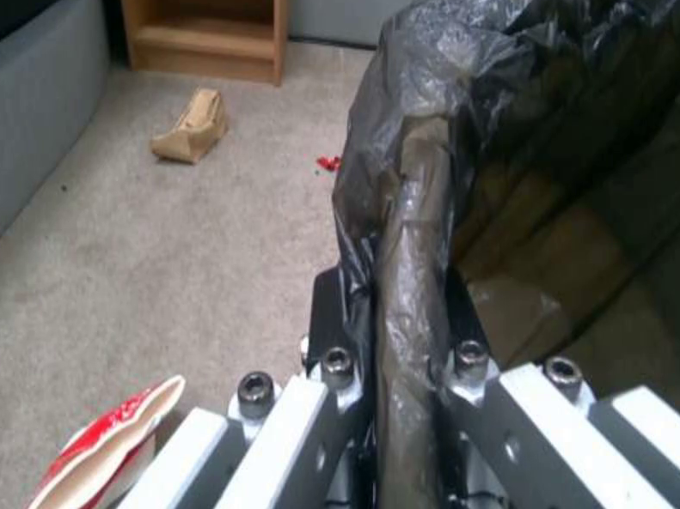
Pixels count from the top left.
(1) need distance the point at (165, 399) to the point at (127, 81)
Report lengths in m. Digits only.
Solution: 0.798
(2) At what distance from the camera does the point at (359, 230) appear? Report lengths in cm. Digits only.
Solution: 14.0
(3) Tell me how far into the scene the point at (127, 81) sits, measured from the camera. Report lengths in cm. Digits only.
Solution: 104.6
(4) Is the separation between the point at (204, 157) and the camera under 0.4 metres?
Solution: nope
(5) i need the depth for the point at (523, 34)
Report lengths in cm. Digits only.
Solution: 14.3
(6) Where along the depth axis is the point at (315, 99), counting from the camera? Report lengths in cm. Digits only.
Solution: 112.7
